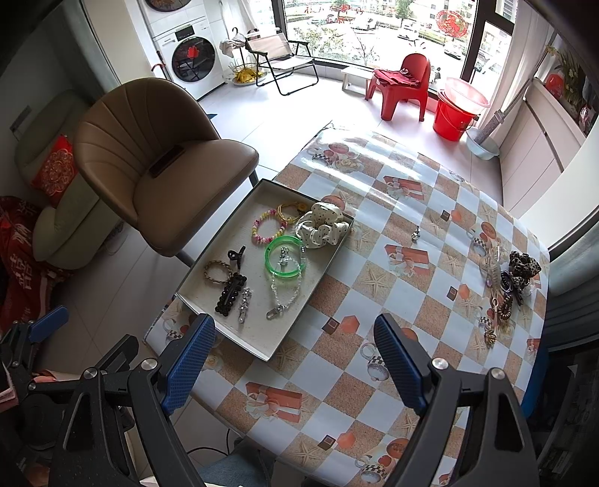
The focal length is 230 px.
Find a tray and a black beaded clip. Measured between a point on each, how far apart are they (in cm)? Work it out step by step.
Tray: at (258, 335), depth ~ 37.2 cm
Black beaded clip: at (234, 284), depth ~ 40.2 cm
Gap across the image ~ 9.6 cm
Depth gap = 40.2 - 37.2 = 3.0 cm
Straight-line distance = sqrt(gap across the image**2 + depth gap**2) = sqrt(9.6**2 + 3.0**2) = 10.1 cm
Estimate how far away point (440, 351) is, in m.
0.329
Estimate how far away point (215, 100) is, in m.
1.772
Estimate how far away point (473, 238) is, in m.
0.405
